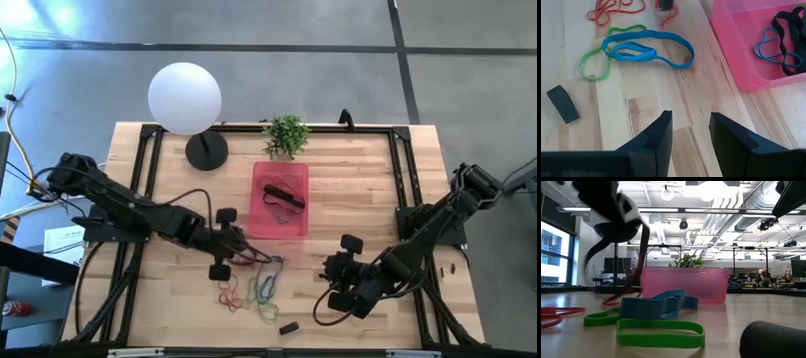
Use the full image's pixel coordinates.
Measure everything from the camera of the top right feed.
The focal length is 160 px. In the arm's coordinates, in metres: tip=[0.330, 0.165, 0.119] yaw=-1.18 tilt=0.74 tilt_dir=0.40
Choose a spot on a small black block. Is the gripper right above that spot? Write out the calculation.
Small black block: pixel (564, 104)
Spot straight below the gripper: (684, 135)
Offset right in the picture ≈ -0.168 m
Offset up in the picture ≈ 0.038 m
Picture right, in the arm's axes = (cos(yaw), sin(yaw)) = (cos(-1.18), sin(-1.18)) = (0.381, -0.925)
Picture up, in the arm's axes = (-sin(yaw), cos(yaw)) = (0.925, 0.381)
Move = offset right × picture right + offset up × picture up = -0.168 × (0.381, -0.925) + 0.038 × (0.925, 0.381) = (-0.029, 0.170) m
Goal = tip + move = (0.330, 0.165) + (-0.029, 0.170) = (0.301, 0.335) m
Distance to move = √((-0.029)² + 0.170²) = 0.172 m
Lined up (within 0.02 m)? 0.172 ≥ 0.02, so no
